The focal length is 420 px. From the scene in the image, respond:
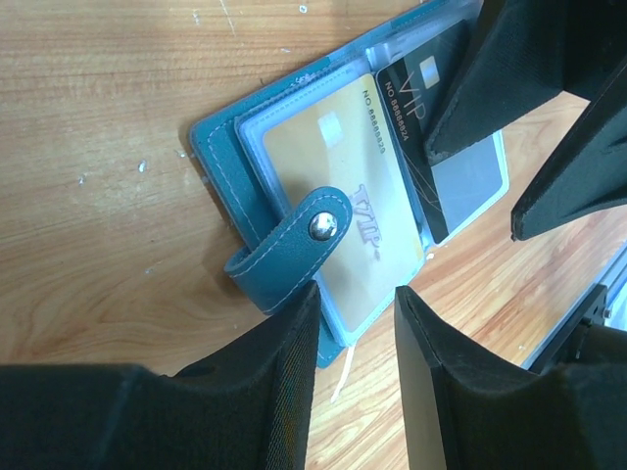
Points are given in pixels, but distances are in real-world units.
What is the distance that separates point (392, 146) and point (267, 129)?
0.060m

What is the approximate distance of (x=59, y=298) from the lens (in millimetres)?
111

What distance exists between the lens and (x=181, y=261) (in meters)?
0.130

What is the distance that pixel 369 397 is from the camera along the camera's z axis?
0.656 feet

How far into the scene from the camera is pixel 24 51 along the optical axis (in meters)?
0.100

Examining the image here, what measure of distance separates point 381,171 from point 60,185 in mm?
103

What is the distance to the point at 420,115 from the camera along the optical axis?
6.78 inches

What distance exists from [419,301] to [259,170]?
6.2cm

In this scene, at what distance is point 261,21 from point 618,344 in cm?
41.3

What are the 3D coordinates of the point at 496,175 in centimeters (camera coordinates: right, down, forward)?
(9.3, -3.0, 20.7)

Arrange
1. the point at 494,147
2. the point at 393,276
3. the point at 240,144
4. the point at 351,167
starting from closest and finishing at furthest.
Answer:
the point at 240,144, the point at 351,167, the point at 393,276, the point at 494,147

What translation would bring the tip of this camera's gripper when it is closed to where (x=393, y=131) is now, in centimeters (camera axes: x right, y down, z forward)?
(1.6, -6.2, 2.0)

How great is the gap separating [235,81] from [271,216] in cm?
4.3

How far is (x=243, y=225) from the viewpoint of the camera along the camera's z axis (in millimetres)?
135

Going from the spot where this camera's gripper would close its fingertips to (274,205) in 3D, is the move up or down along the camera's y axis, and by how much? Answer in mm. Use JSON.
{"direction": "up", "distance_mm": 29}

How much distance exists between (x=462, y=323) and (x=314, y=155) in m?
0.164

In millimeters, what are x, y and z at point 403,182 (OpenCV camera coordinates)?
(39, -22, 179)

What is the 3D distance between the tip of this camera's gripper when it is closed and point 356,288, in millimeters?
17

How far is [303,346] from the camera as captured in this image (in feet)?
0.320

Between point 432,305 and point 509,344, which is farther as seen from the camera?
point 509,344

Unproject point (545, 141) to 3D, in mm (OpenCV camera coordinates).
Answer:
(170, -69, 294)

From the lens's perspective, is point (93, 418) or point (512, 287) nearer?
point (93, 418)

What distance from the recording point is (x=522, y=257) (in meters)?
0.297

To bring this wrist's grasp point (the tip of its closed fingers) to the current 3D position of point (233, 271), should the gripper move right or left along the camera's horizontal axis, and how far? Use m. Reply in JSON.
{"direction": "left", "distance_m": 0.039}

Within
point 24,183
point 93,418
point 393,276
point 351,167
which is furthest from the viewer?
point 393,276

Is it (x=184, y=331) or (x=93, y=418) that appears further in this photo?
(x=184, y=331)

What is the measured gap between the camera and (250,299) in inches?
5.80
